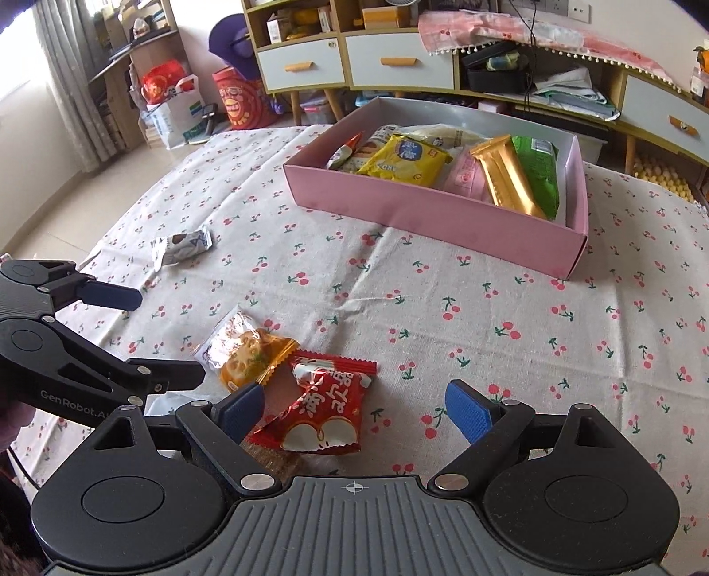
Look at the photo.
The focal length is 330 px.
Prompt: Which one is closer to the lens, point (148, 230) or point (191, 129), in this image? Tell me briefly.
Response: Point (148, 230) is in front.

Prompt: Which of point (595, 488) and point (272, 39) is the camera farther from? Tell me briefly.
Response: That's point (272, 39).

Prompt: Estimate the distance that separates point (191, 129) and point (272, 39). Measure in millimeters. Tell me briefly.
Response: That's roughly 768 millimetres.

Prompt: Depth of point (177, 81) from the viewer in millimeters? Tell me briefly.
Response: 1225 millimetres or so.

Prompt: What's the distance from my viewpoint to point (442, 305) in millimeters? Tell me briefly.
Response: Roughly 210 millimetres.

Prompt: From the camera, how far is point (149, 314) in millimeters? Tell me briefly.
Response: The camera is 244 millimetres from point (149, 314).

